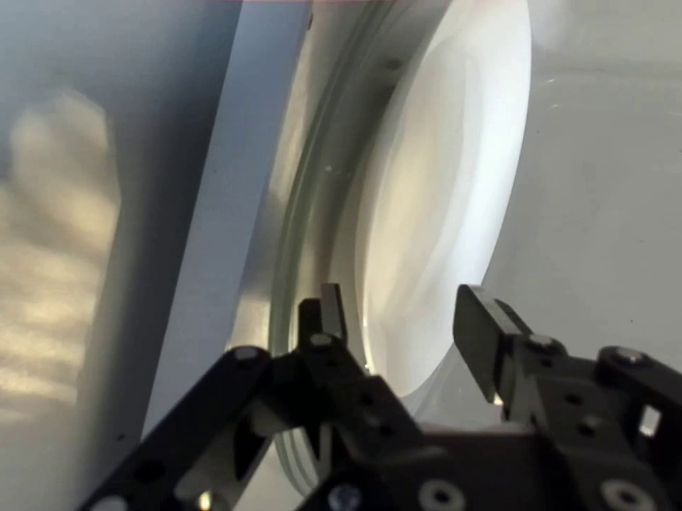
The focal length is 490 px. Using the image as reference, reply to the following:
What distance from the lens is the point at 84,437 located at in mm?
163

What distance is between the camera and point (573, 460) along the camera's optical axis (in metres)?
0.08

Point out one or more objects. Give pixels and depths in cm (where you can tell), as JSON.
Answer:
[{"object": "grey sill", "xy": [212, 234], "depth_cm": 15.6}, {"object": "glass turntable", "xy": [297, 234]}]

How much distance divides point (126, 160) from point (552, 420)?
135 mm

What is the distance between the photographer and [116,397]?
0.558ft

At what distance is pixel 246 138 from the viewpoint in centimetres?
15.1

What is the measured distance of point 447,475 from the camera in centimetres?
7.6

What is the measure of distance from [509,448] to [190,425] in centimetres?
5.9

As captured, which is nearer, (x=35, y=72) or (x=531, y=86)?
(x=35, y=72)

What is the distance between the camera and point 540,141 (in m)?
0.36

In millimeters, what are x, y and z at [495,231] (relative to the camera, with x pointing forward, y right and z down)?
(306, 94, -15)

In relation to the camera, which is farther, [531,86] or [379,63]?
[531,86]

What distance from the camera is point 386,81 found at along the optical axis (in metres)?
0.17

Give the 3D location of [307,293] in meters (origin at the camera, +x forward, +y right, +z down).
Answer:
(0.170, -0.012, 0.013)

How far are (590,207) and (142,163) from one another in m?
0.31

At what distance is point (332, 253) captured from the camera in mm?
175

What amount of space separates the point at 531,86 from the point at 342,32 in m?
0.25

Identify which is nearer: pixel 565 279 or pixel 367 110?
pixel 367 110
